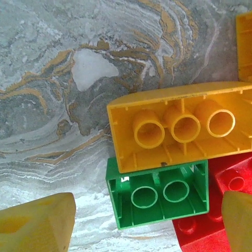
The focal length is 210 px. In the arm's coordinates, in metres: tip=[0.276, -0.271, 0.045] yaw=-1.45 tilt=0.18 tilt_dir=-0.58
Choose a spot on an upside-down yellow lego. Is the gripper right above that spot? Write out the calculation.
Upside-down yellow lego: at (184, 126)
Where the gripper would land: (145, 193)
Offset right in the picture ≈ 0.018 m
Offset up in the picture ≈ 0.033 m
Picture right, in the arm's axes = (cos(yaw), sin(yaw)) = (cos(-1.45), sin(-1.45)) = (0.121, -0.993)
Picture up, in the arm's axes = (-sin(yaw), cos(yaw)) = (0.993, 0.121)
Move = offset right × picture right + offset up × picture up = 0.018 × (0.121, -0.993) + 0.033 × (0.993, 0.121) = (0.035, -0.014) m
Goal = tip + move = (0.276, -0.271) + (0.035, -0.014) = (0.311, -0.285) m
Length of the move = √(0.035² + (-0.014)²) = 0.038 m
Lined up (within 0.02 m)? 0.038 ≥ 0.02, so no
